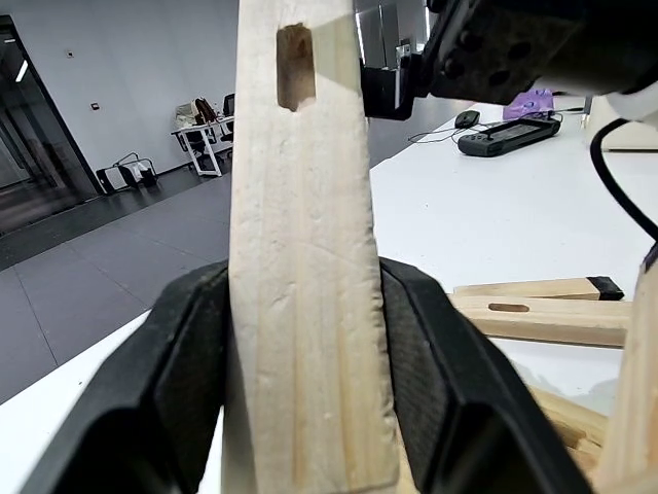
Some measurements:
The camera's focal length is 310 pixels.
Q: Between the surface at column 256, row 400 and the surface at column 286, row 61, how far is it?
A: I get 10.1 cm.
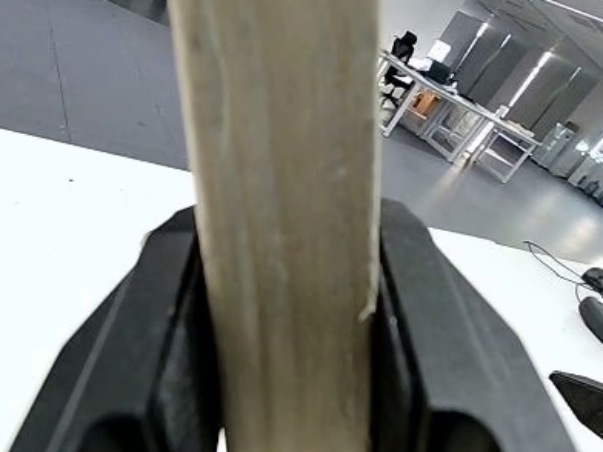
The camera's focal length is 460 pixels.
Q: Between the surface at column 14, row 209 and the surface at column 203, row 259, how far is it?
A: I get 32.8 cm.
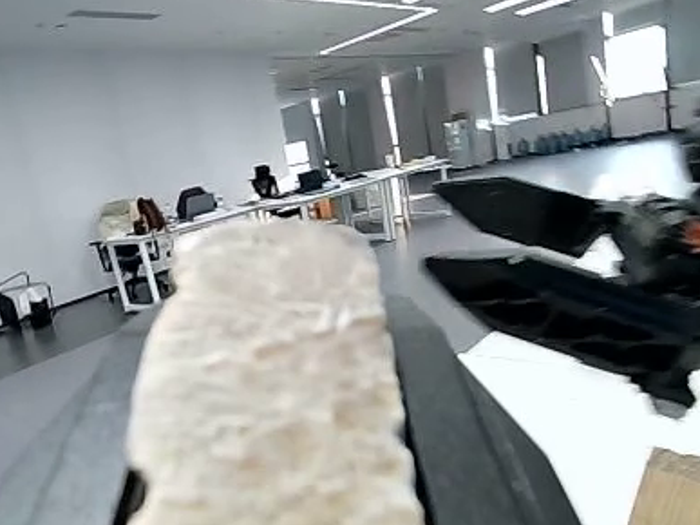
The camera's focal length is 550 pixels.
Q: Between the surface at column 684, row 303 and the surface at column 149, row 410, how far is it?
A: I get 22.1 cm.
